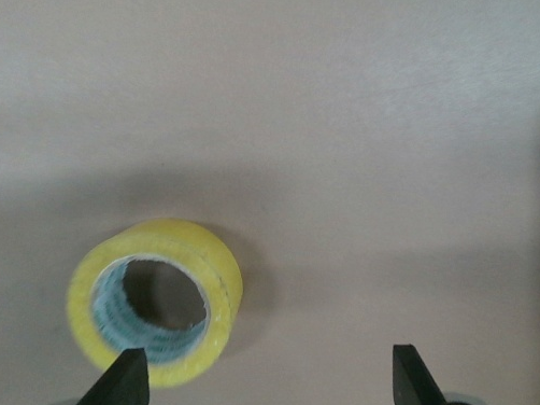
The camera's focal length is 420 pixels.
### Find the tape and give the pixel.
(x=156, y=303)

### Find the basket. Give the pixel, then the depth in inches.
I can't see the basket here.

